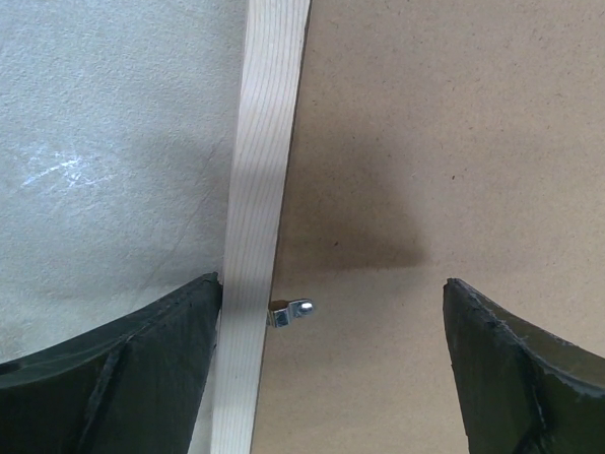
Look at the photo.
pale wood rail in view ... yep
